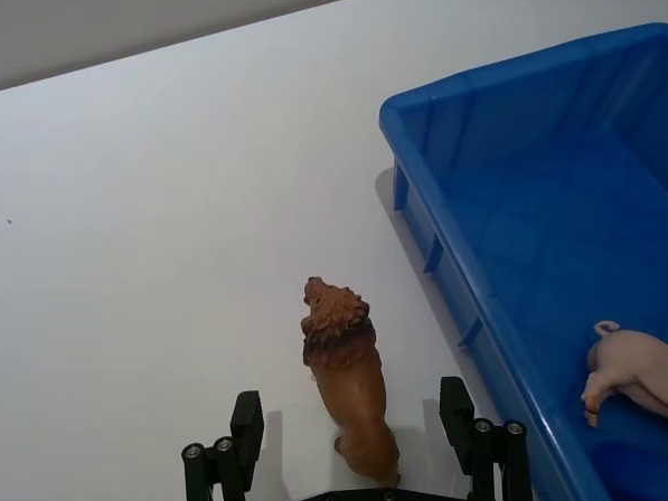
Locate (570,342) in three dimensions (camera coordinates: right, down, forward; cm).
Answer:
(12.3, 4.8, 22.6)

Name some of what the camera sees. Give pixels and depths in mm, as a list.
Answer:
- pink pig doll (642, 370): 194 mm
- white table (146, 246): 270 mm
- blue box (502, 213): 264 mm

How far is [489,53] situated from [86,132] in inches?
12.10

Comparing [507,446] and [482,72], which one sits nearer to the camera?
[507,446]

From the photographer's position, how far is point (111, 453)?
218 mm

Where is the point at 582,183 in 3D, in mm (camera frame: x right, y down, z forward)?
(155, -41, 271)

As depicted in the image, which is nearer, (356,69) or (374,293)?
(374,293)

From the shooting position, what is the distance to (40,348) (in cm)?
24.2

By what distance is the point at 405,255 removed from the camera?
0.261 metres

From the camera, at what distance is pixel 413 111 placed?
0.220 m

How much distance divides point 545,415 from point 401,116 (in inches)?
5.76

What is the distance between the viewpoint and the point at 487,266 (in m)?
0.247

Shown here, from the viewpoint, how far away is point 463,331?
8.92 inches

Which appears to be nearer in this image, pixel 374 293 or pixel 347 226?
pixel 374 293

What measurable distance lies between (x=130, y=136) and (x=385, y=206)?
0.615 ft

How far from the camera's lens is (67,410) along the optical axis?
0.227 m

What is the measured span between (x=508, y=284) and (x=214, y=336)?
0.164m

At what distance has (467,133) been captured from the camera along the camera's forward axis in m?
0.249
